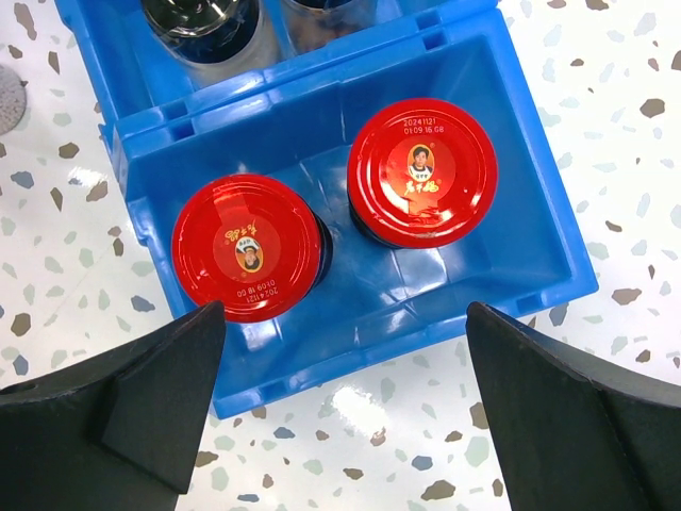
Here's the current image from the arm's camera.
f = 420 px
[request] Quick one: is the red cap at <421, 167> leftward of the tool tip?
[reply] no
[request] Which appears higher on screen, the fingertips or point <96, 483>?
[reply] The fingertips are higher in the shot.
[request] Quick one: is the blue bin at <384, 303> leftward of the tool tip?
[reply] no
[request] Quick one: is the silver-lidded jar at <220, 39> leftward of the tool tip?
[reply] yes
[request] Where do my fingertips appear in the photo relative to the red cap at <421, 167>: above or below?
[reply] The fingertips appear below the red cap at <421, 167> in the photo.
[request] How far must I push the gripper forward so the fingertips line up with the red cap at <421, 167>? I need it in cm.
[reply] I'd say 6.5cm.
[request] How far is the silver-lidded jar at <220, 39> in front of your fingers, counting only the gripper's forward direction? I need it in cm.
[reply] That'd be 14.3cm.
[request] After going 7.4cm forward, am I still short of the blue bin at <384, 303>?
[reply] yes
